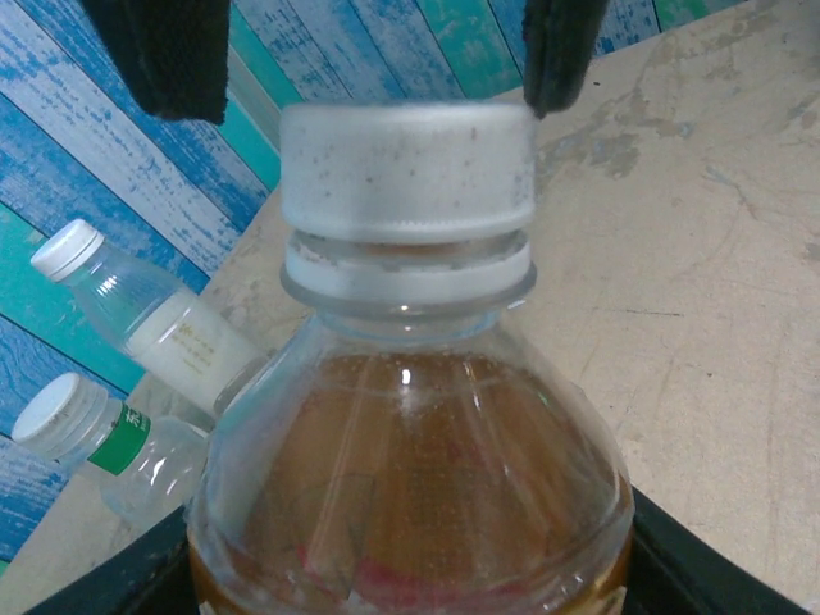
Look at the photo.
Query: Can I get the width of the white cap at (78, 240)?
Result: 0.026 meters
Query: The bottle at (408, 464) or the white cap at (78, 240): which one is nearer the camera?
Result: The nearer one is the bottle.
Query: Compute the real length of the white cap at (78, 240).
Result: Somewhere around 0.039 meters.
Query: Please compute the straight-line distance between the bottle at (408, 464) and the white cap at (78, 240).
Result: It's about 0.315 meters.
